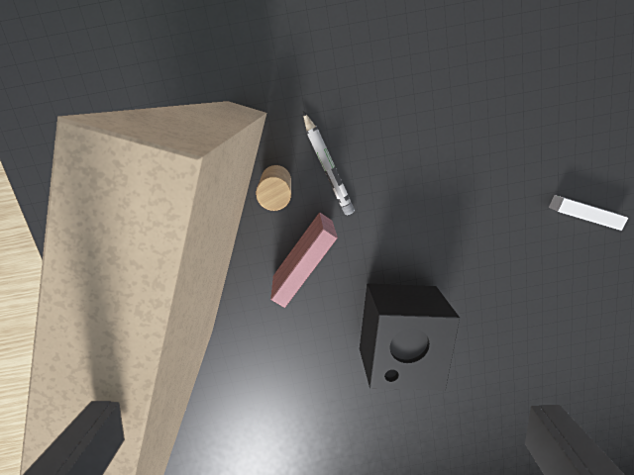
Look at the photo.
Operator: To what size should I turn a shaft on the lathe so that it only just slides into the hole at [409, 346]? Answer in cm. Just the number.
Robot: 3.2
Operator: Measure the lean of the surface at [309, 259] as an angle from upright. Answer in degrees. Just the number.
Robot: 89
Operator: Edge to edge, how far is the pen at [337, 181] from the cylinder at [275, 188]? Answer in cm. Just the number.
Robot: 2.6
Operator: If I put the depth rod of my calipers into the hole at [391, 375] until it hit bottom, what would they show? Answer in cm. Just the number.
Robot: 0.6
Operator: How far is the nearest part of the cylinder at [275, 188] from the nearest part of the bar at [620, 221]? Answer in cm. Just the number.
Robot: 22.2
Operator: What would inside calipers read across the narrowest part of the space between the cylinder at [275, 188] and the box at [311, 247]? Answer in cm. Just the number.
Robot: 3.2
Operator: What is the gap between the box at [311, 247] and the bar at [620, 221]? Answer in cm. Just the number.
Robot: 18.7
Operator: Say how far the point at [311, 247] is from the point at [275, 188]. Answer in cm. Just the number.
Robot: 5.3
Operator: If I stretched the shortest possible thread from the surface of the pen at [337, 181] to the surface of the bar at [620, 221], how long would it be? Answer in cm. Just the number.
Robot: 16.9
